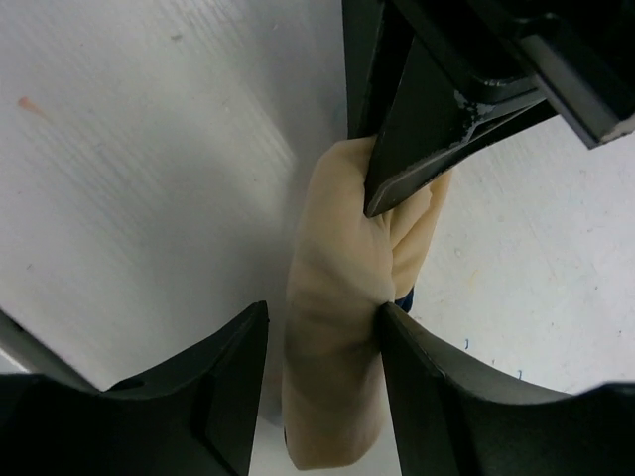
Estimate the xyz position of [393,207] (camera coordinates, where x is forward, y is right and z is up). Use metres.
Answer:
(0.138, 0.024, 0.013)

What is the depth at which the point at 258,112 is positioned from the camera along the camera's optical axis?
5.55 inches

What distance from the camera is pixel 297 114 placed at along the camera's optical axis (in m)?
0.144

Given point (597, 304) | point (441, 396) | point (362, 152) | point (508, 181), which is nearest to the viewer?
point (441, 396)

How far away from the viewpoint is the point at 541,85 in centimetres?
6.0

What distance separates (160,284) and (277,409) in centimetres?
7.4

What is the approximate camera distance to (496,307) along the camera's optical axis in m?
0.185

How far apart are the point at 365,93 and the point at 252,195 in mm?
62

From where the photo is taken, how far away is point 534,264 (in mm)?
185

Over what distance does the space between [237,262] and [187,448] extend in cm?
9.0

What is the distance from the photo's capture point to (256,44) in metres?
0.136

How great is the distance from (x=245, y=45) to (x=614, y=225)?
19.1cm

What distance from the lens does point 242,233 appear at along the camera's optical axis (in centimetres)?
14.9

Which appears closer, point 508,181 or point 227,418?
point 227,418

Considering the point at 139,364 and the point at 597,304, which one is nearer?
the point at 139,364

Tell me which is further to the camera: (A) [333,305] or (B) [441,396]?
(A) [333,305]

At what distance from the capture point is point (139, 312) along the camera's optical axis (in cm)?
14.6

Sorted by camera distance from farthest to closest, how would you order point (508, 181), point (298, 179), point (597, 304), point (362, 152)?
1. point (597, 304)
2. point (508, 181)
3. point (298, 179)
4. point (362, 152)

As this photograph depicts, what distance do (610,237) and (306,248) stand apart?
0.540 feet

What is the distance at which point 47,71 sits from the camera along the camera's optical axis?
12.3 centimetres

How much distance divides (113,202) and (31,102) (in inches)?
1.53

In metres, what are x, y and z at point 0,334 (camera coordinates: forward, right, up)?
(0.135, -0.114, -0.032)

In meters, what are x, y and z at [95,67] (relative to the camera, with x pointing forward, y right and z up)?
(0.126, -0.075, 0.058)
